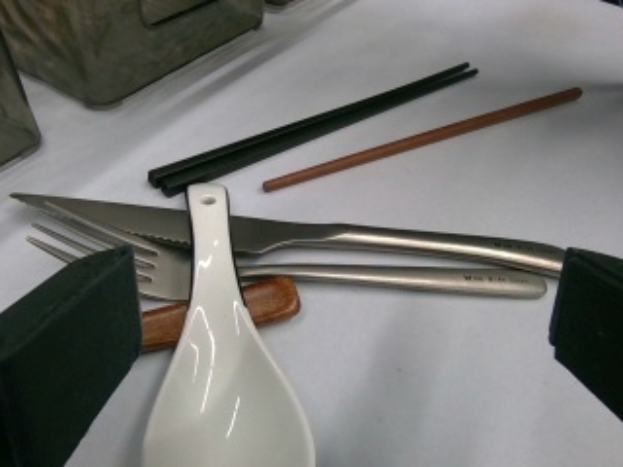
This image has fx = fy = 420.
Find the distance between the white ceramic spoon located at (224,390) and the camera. 12.0 cm.
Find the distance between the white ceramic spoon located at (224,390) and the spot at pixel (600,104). 32.5 cm.
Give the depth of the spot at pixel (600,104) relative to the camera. 30.2 cm.
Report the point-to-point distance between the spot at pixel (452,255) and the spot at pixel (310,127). 9.9 cm.
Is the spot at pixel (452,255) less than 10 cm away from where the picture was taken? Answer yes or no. No.
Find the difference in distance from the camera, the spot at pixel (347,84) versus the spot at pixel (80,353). 19.8 cm.
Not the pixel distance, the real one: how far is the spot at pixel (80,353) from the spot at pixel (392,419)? 9.9 cm.
